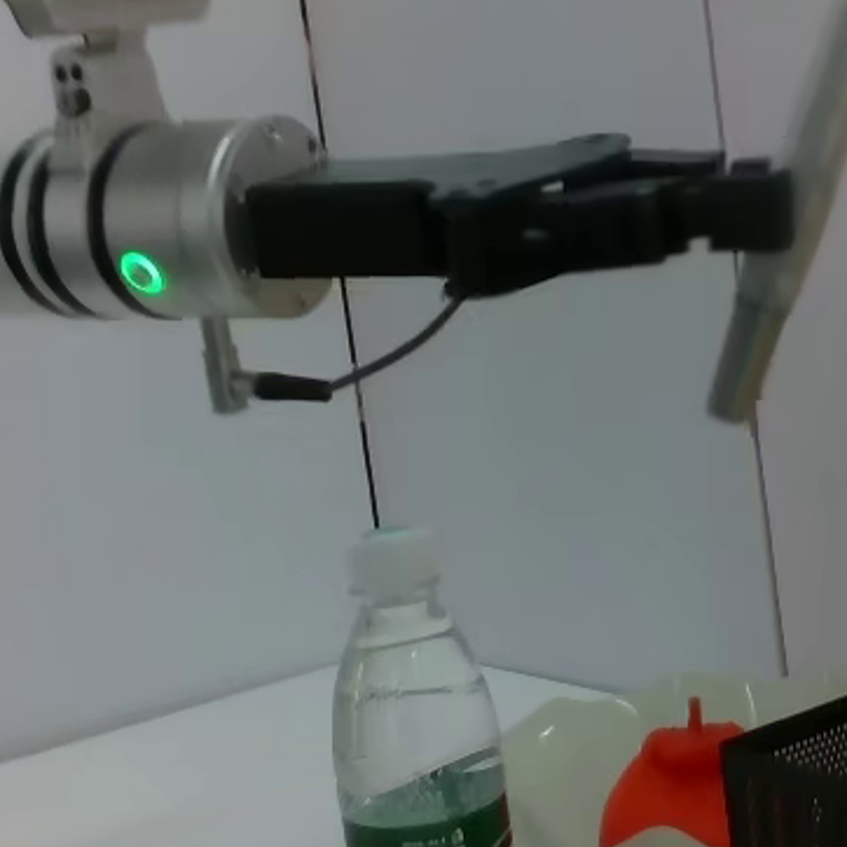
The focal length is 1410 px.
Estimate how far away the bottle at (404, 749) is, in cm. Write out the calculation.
True size ≈ 5.7 cm
Edges: (336, 757), (499, 738)
Size in pixels = √((499 - 336)² + (757 - 738)²) = 164 px
Distance = focal length · true size / size in pixels = 1410 · 5.7 / 164 = 49.0 cm
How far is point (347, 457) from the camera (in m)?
1.072
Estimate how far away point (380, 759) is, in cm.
48.6
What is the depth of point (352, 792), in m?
0.493
